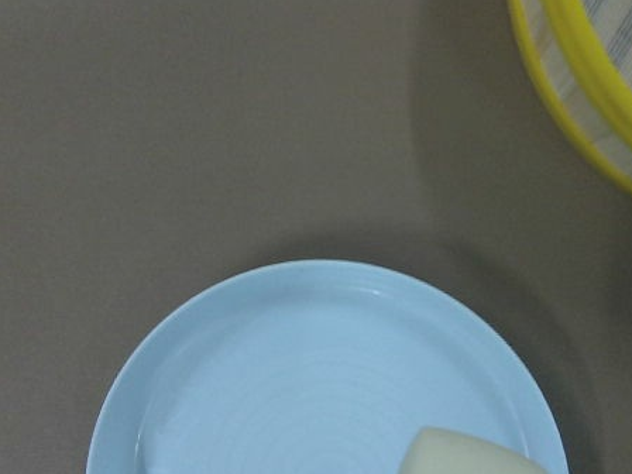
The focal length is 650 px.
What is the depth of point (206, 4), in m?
0.264
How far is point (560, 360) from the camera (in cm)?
26.2
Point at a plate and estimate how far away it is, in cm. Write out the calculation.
Position in the image: (258, 422)
Edge pixels: (98, 420), (553, 420)
Size in pixels = 553 - 98 = 455 px
True size ~ 17.2 cm
Distance = focal length * true size / size in pixels = 650 * 17.2 / 455 = 24.6 cm
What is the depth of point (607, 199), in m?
0.259
